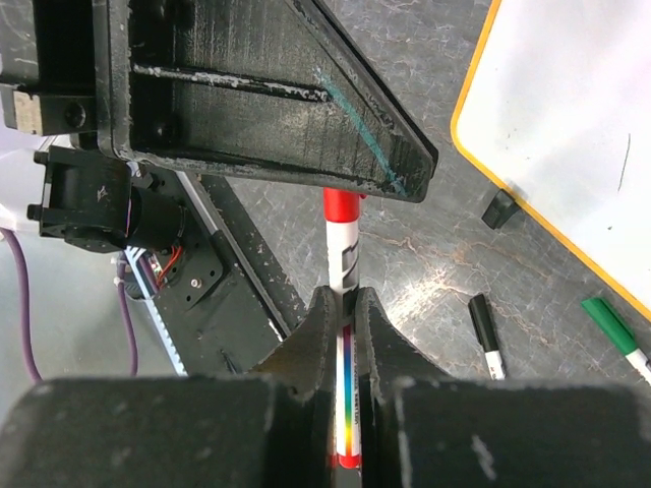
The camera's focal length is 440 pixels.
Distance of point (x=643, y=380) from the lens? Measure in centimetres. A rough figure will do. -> 27cm, roughly.
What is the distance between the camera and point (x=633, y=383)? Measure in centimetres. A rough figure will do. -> It's about 27cm away.
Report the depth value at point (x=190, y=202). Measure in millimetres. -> I'd estimate 495mm.
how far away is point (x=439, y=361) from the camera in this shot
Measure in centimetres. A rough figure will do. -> Roughly 34cm.
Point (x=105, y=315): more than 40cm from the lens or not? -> yes
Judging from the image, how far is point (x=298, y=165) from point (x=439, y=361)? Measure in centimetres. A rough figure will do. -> About 26cm, straight-line.
